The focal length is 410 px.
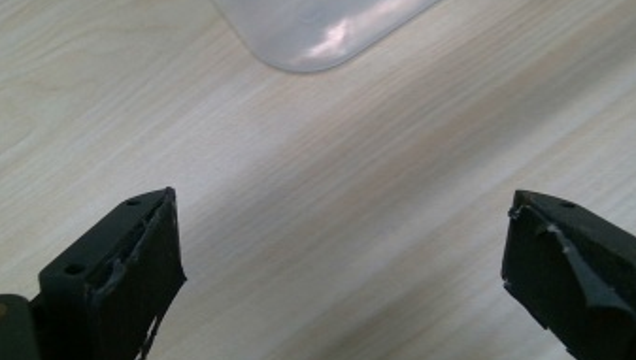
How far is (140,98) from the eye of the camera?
0.530 ft

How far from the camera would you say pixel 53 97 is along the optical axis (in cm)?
16.5

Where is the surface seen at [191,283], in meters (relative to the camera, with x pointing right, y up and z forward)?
(-0.044, -0.036, 0.140)

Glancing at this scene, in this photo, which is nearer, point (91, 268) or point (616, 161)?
point (91, 268)

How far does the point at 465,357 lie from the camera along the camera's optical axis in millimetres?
127

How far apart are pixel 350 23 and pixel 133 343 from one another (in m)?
0.136

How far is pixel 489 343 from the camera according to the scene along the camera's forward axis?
0.127 meters

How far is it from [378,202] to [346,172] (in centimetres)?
1.6

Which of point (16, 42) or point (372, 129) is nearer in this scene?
point (372, 129)

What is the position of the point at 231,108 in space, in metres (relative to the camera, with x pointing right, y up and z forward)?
(-0.033, 0.027, 0.157)

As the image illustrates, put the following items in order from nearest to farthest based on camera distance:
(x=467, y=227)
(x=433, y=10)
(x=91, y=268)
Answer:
(x=91, y=268), (x=467, y=227), (x=433, y=10)

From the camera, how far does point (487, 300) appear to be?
13.1 centimetres

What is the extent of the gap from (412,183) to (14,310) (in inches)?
4.58

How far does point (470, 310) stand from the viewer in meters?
0.131

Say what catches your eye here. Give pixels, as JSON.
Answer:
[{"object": "clear bin", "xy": [331, 12]}]

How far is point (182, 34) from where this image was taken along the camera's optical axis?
0.553 feet

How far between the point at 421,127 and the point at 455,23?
45mm

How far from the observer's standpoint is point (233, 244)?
14.2 cm
